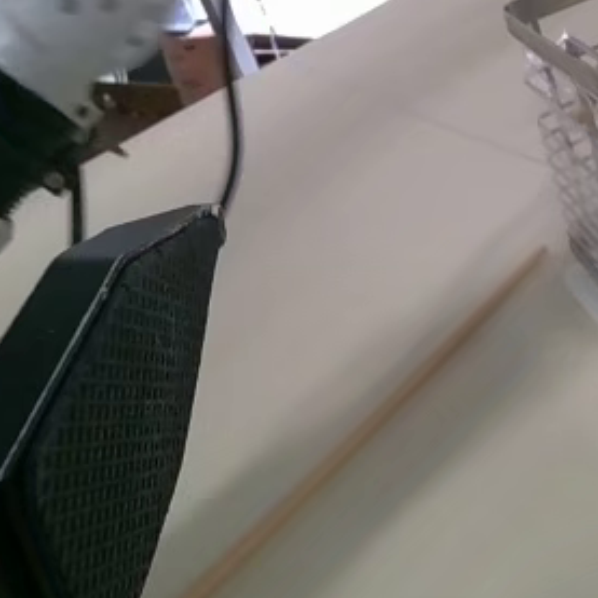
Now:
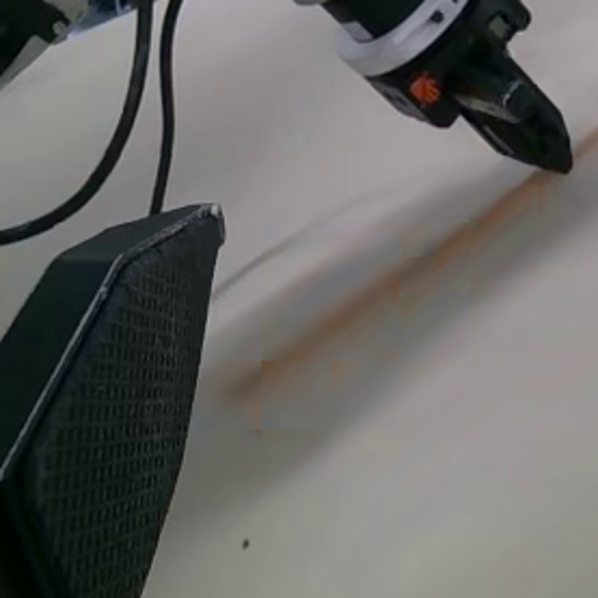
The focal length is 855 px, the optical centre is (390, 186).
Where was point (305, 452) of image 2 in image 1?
out of view
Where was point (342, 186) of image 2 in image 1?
[244, 358]
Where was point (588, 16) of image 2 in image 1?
[459, 162]
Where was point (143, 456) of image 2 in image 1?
on the gripper
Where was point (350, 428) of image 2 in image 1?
out of view
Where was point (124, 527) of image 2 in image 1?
on the gripper
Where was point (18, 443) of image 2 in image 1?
on the gripper
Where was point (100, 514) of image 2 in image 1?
on the gripper
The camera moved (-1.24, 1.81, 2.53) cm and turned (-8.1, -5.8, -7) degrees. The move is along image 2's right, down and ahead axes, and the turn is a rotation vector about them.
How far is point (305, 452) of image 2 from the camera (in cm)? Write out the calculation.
Same point in image 1: out of view, so can't triangulate
Depth by eye ≈ 29.9 cm
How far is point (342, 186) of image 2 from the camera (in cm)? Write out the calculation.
Same point in image 1: (244, 358)
Lens distortion: small
Corrected for the turn = (244, 358) rotated by (8.1, 5.8, 7) degrees = (322, 221)
Shift in y = 221 − 186 = 35 px
Pixels from centre = 221 − 186 = 35 px
Depth = (focal length × move down − pixels from centre × move ahead) / shift = (855 × 1.81 − 35 × 2.53) / 35 = (1547.55 − 88.55) / 35 = 1459 / 35 = 41.7 cm
